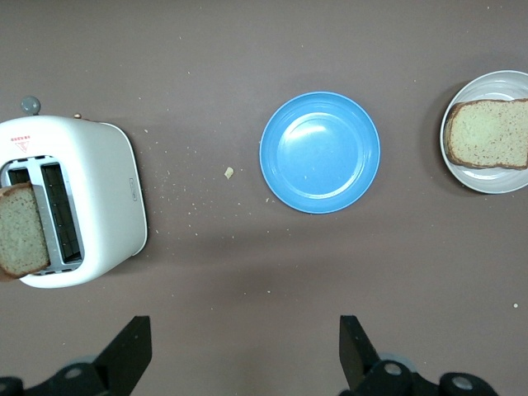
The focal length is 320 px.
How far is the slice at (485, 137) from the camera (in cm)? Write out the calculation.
Actual size ≈ 11.0 cm
Edge pixels: (485, 100), (485, 167)
Size in pixels = 167 − 100 = 67 px
Depth = focal length × actual size ÷ size in pixels = 320 × 11.0 ÷ 67 = 52.5 cm
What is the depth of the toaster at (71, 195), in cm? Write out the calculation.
Actual size ≈ 21.1 cm
Edge pixels: (56, 116), (89, 280)
Size in pixels = √((89 − 56)² + (280 − 116)²) = 167 px
Depth = focal length × actual size ÷ size in pixels = 320 × 21.1 ÷ 167 = 40.4 cm
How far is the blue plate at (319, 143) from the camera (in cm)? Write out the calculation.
Actual size ≈ 20.0 cm
Edge pixels: (320, 91), (320, 213)
Size in pixels = 213 − 91 = 122 px
Depth = focal length × actual size ÷ size in pixels = 320 × 20.0 ÷ 122 = 52.5 cm
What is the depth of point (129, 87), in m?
0.534
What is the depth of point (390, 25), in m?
0.523
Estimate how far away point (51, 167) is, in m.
0.408
